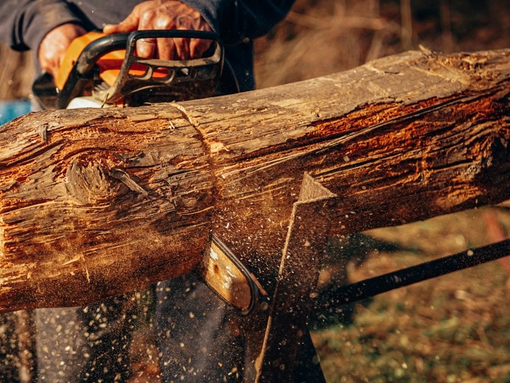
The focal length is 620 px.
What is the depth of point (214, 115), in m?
0.849
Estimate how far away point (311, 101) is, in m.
0.907
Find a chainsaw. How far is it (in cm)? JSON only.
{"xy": [145, 85], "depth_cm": 93.2}
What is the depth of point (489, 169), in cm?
97.8
